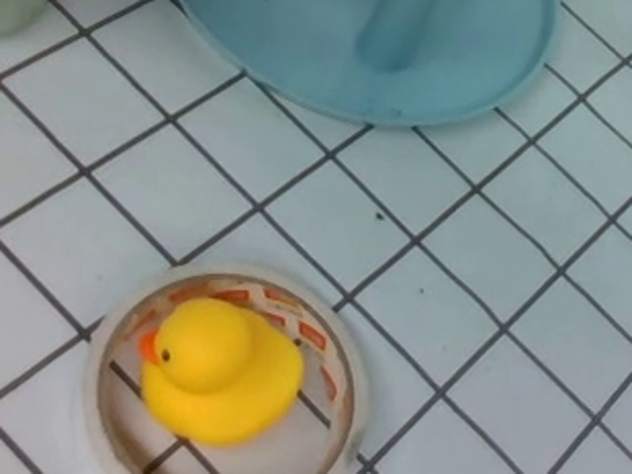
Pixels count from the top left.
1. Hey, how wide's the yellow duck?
around 4.5 centimetres
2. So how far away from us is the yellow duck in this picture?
around 37.5 centimetres
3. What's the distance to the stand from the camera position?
around 53.4 centimetres
